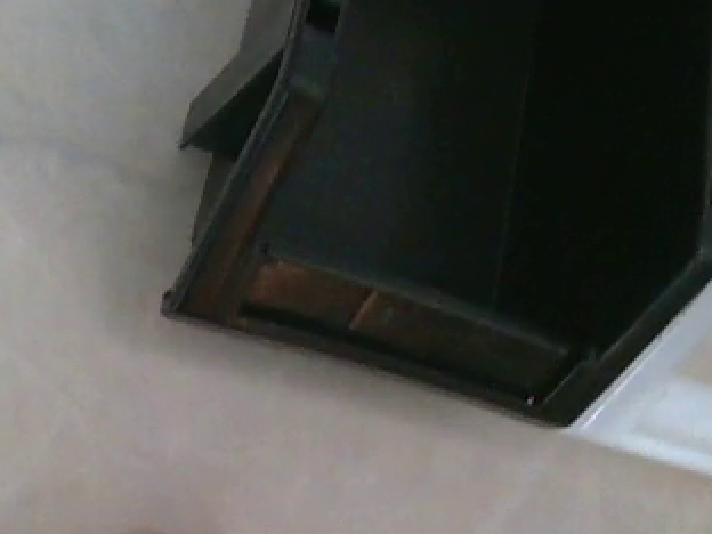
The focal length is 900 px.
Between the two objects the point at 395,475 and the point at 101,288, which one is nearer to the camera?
the point at 101,288

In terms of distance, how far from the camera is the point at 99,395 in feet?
0.726

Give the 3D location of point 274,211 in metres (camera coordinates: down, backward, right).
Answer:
(-0.016, -0.253, -0.023)

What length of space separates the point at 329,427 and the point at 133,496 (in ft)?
0.193

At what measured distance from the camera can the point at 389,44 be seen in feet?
0.930

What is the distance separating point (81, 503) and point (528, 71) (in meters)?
0.200

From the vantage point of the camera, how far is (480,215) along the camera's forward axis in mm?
288

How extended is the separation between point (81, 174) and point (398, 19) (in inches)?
4.54

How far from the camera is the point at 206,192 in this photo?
0.244 meters

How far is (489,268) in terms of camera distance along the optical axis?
28.6 centimetres

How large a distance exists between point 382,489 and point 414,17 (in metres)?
0.147

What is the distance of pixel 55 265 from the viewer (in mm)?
222

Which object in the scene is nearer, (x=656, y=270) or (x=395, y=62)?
(x=656, y=270)

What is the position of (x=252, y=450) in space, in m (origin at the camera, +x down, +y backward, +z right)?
(0.050, -0.239, -0.028)

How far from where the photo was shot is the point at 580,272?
0.263 metres

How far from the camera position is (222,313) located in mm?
210

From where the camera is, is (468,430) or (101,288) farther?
(468,430)

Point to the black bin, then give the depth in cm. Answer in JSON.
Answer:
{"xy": [532, 96], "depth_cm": 30.7}
